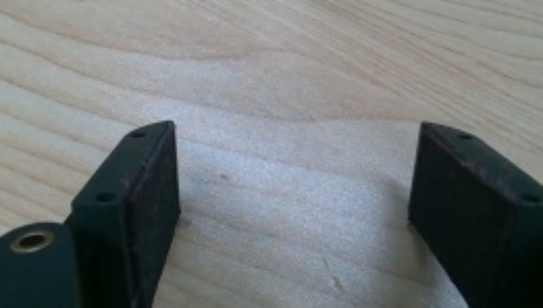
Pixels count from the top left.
From the look of it, point (381, 117) is 12.4 centimetres from the camera.
From the look of it, point (59, 196) is 11.0 centimetres from the camera.
From the look of it, point (248, 211) is 11.0 centimetres from the camera.
From the look of it, point (231, 32) is 13.6 centimetres from the camera.
From the look of it, point (192, 167) is 11.5 centimetres from the camera.
From the look of it, point (296, 286) is 10.2 centimetres from the camera.
The depth of point (92, 238) is 6.6 centimetres.
The direct distance between point (59, 196) and point (231, 32) works out to 6.7 centimetres.
